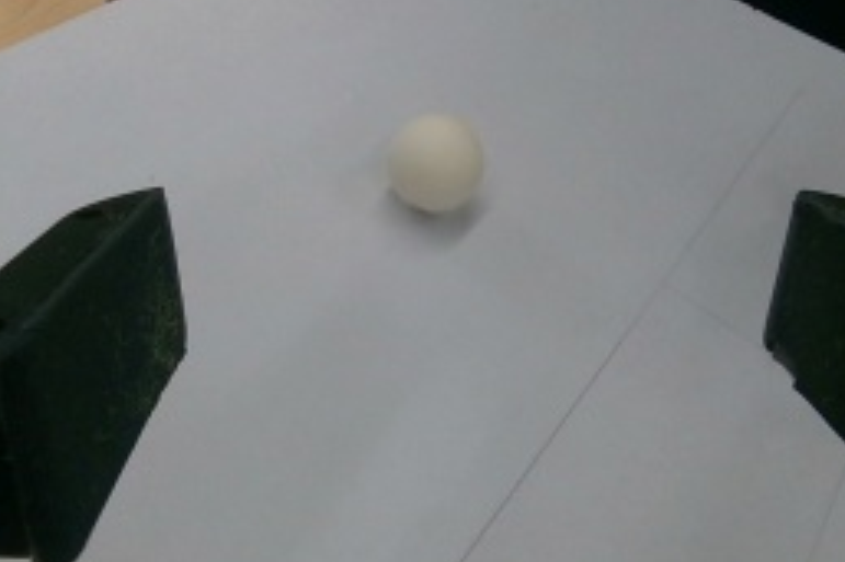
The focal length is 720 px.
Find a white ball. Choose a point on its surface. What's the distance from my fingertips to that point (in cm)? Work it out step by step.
Where the fingertips would meet: pixel (461, 257), depth ≈ 10.8 cm
White ball: pixel (438, 152), depth ≈ 27.8 cm
Forward = object depth - fingertip depth = 27.8 - 10.8 = 17.0 cm
Right of the fingertips ≈ -0.1 cm
Down from the fingertips ≈ -4.8 cm
Straight-line distance = √(forward² + right² + down²) = √(17.0² + (-0.1)² + (-4.8)²) = 17.7 cm
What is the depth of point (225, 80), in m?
0.338
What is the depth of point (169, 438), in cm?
23.0
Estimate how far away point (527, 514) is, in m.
0.233
